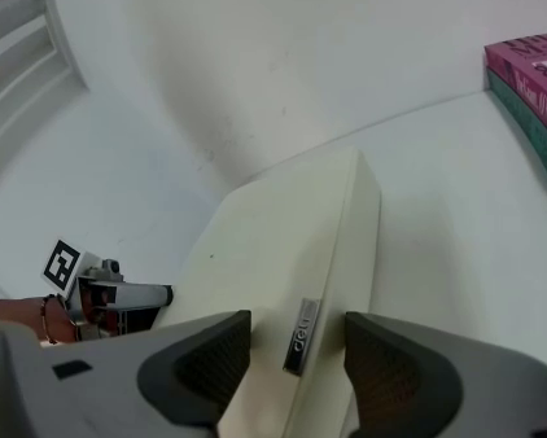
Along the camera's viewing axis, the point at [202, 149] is 64.0 cm out.
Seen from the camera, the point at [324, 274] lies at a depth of 9.8 cm.
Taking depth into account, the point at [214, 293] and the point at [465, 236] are 20.2 cm apart.
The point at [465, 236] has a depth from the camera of 11.6 cm.
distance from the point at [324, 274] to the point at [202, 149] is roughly 66.2 cm
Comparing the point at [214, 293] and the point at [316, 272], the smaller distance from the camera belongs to the point at [316, 272].
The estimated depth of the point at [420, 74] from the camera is 20.1 cm.
